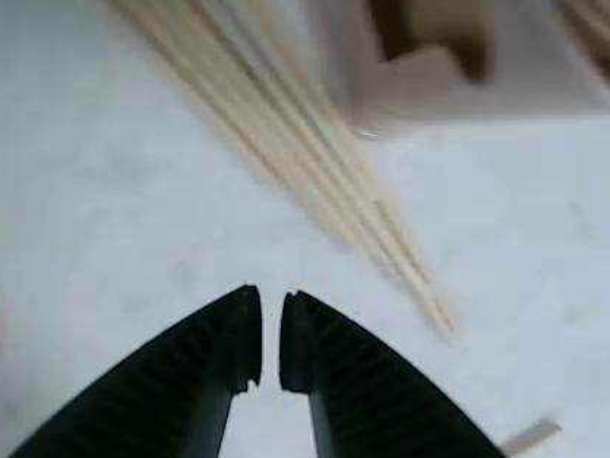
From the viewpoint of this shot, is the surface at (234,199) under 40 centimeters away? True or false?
true
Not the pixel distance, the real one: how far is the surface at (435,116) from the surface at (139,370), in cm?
14.5 centimeters
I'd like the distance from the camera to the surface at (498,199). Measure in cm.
30.2 centimeters
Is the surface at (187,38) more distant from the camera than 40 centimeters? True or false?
false
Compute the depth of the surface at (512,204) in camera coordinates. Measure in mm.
305 millimeters
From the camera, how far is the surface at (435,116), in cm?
22.0 centimeters
